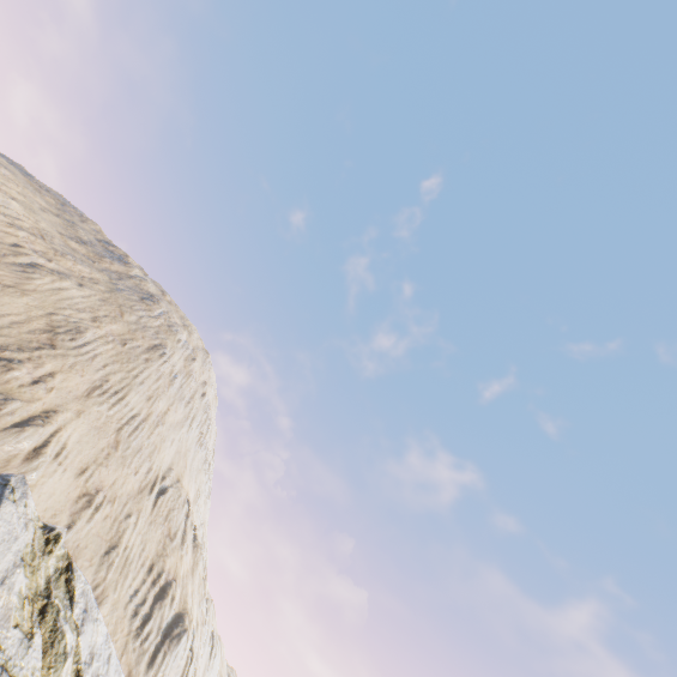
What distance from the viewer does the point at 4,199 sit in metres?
43.6

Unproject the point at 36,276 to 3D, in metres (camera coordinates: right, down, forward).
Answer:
(-33.29, -6.83, 40.51)

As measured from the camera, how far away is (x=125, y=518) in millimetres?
39033

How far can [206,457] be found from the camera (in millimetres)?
74045

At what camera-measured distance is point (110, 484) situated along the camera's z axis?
128ft

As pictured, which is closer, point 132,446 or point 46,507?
point 46,507

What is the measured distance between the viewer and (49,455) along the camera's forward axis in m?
31.2

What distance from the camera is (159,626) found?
118 ft

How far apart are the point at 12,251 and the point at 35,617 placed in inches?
1626

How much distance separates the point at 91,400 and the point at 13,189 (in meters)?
34.1

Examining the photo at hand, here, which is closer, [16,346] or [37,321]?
[16,346]

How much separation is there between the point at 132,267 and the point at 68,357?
3811 centimetres

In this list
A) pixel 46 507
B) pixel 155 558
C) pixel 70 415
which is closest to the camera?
pixel 46 507

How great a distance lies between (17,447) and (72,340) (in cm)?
1585

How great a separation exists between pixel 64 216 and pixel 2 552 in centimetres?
7086

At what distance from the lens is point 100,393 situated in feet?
138

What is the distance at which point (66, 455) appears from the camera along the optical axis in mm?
33918

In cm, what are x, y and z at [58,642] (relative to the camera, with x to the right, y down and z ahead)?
(-976, 1044, 1319)

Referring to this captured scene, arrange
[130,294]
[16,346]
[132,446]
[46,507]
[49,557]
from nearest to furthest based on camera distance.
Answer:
[49,557] < [46,507] < [16,346] < [132,446] < [130,294]

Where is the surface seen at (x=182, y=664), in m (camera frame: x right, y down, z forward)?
(-15.02, 30.62, 36.59)

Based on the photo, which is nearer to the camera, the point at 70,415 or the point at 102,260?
the point at 70,415

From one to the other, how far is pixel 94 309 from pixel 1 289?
13480 millimetres

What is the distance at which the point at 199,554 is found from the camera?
52133 millimetres
